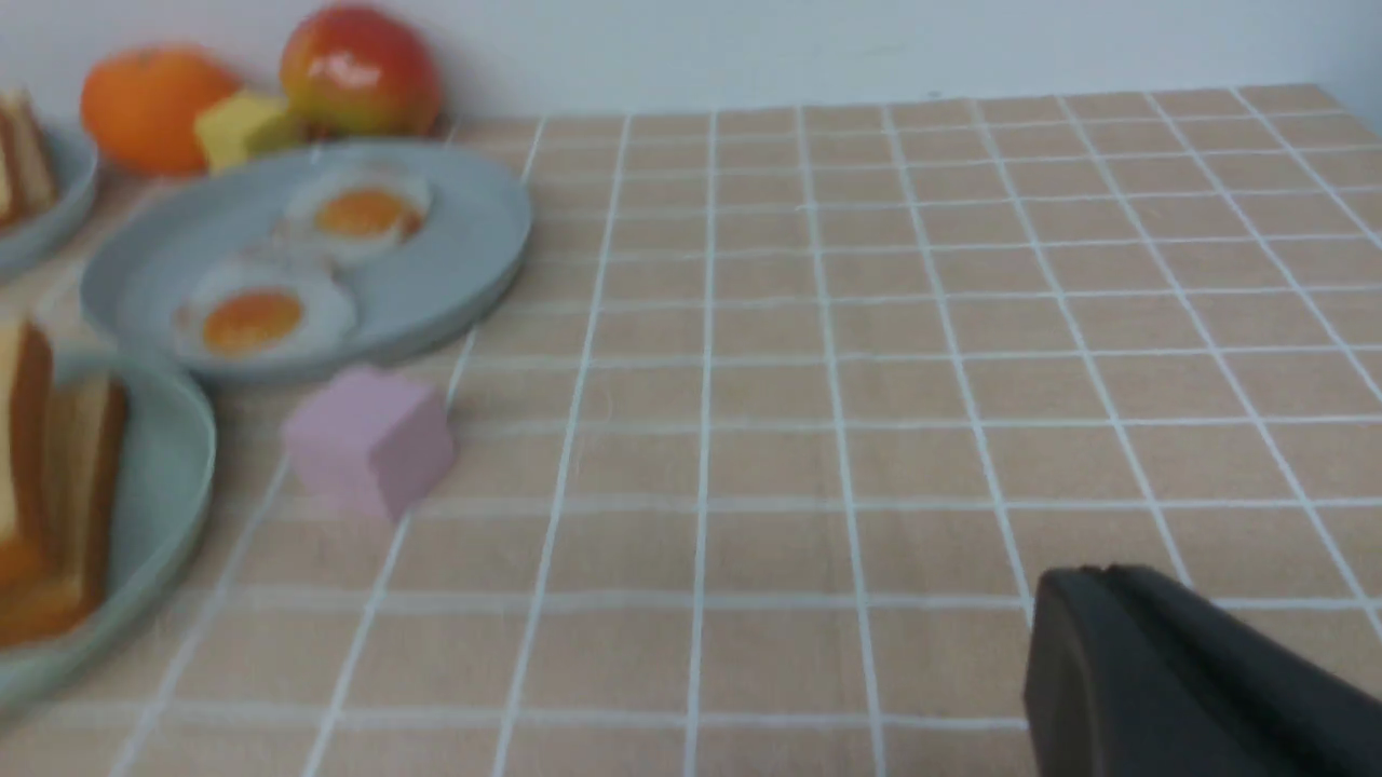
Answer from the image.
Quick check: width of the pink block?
Approximately 5.1 centimetres.
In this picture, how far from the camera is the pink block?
The pink block sits about 30.0 centimetres away.
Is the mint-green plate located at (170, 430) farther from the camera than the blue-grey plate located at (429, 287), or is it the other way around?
The blue-grey plate is deeper.
